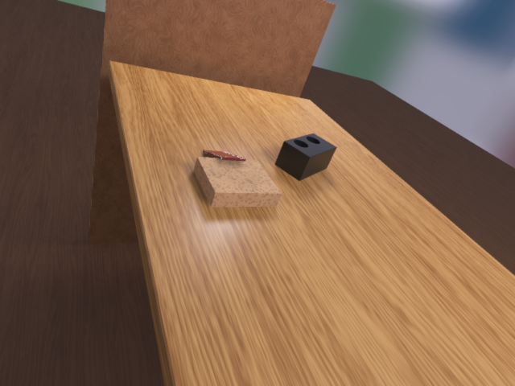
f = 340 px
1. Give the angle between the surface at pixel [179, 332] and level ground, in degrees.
0
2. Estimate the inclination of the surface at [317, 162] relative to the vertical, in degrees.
0
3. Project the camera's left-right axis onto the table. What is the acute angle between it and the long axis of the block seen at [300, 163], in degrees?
51
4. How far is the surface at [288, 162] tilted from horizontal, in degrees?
90
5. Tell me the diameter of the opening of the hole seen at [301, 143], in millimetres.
30
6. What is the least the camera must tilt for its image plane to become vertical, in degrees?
31
